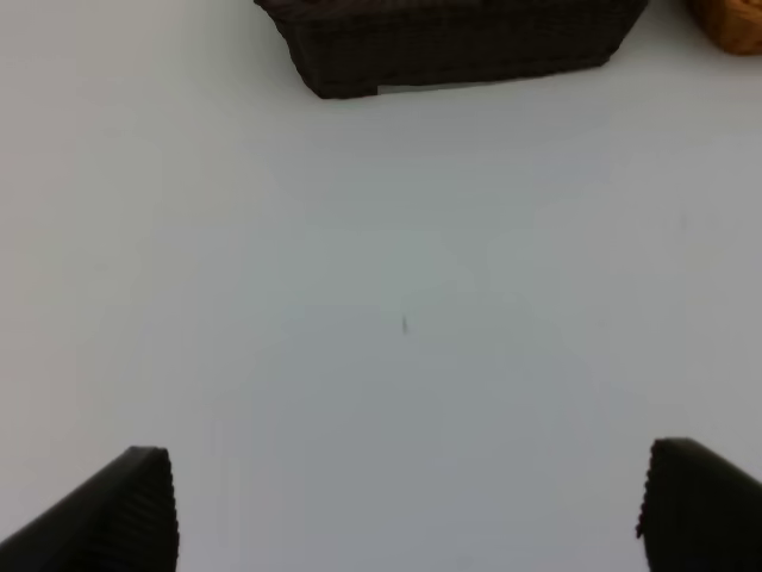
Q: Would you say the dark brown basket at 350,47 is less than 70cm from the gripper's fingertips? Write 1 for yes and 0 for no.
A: 1
